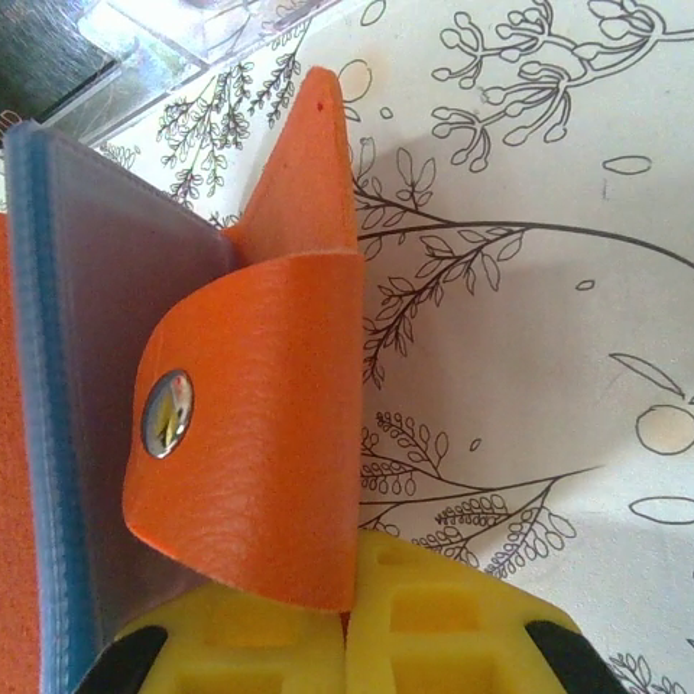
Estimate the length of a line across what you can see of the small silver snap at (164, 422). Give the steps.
Real size ≈ 1.0 cm
Edge pixels: (155, 455), (179, 370)
Apparent size = √((179 - 155)² + (455 - 370)²) = 88 px
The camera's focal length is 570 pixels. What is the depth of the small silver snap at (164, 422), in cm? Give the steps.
Depth = focal length · real size / apparent size = 570 · 1.0 / 88 = 6.5 cm
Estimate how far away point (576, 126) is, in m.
0.093
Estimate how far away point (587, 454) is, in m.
0.093
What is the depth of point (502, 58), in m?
0.100
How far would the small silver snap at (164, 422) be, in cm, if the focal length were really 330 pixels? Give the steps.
Depth = focal length · real size / apparent size = 330 · 1.0 / 88 = 3.8 cm
